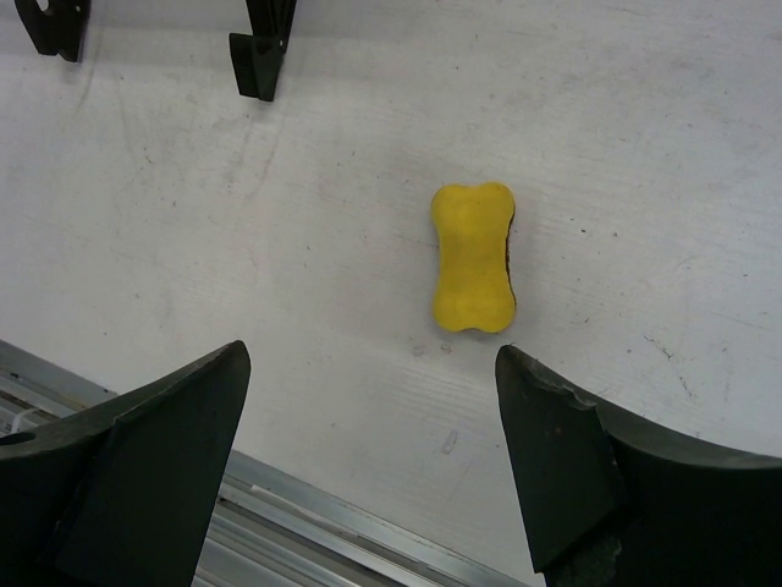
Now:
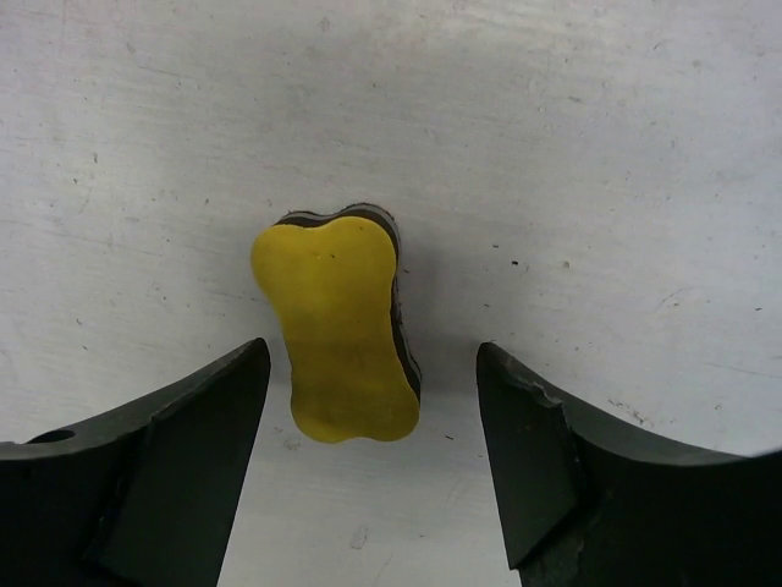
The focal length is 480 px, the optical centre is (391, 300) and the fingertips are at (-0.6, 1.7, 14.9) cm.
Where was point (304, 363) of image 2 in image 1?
[448, 267]
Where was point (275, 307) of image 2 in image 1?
[439, 230]
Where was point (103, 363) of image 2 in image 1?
[312, 278]
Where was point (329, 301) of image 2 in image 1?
[471, 229]
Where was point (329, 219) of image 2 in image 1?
[479, 184]
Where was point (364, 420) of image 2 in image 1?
[477, 313]
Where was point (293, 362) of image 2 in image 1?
[441, 266]
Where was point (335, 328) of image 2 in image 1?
[471, 246]
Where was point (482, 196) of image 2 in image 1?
[565, 188]
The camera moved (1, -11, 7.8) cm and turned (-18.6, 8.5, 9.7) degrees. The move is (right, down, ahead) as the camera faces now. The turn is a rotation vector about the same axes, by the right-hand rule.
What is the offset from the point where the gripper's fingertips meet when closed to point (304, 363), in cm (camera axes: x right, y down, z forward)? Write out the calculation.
Same point in image 1: (448, 267)
Lens distortion: small
Corrected for the turn = (448, 267) rotated by (18.6, -8.5, -9.7) degrees = (357, 98)
Parallax in y = 98 - 363 = -265 px
Pixels from centre = 98 - 300 = -202 px
Depth = (focal length * move down - pixels from centre * move ahead) / parallax = (480 * (-11) - (-202) * 7.8) / (-265) = (-5280 - (-1575.6)) / (-265) = -3704.4 / (-265) = 14.0 cm
Right of the camera = (x - centre x) * depth / focal length = (304 - 391) * 14.0 / 480 = -2.5 cm
Down from the camera = (y - centre y) * depth / focal length = (363 - 300) * 14.0 / 480 = 1.8 cm
From the fingertips = (right, down, depth) - fingertips = (-2.5, 1.8, 14.0) - (-0.6, 1.7, 14.9) = (-1.9, 0.1, -0.9) cm
Between the fingers? yes
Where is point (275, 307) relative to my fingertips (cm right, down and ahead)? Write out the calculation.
Same point in image 1: (439, 230)
Lens distortion: small
Corrected for the turn = (439, 230) rotated by (18.6, -8.5, -9.7) degrees = (341, 56)
Parallax in y = 56 - 307 = -251 px
Pixels from centre = 56 - 300 = -244 px
Depth = (focal length * move down - pixels from centre * move ahead) / parallax = (480 * (-11) - (-244) * 7.8) / (-251) = (-5280 - (-1903.2)) / (-251) = -3376.8 / (-251) = 13.5 cm
Right of the camera = (x - centre x) * depth / focal length = (275 - 391) * 13.5 / 480 = -3.3 cm
Down from the camera = (y - centre y) * depth / focal length = (307 - 300) * 13.5 / 480 = 0.2 cm
From the fingertips = (right, down, depth) - fingertips = (-3.3, 0.2, 13.5) - (-0.6, 1.7, 14.9) = (-2.7, -1.5, -1.4) cm
Between the fingers? no
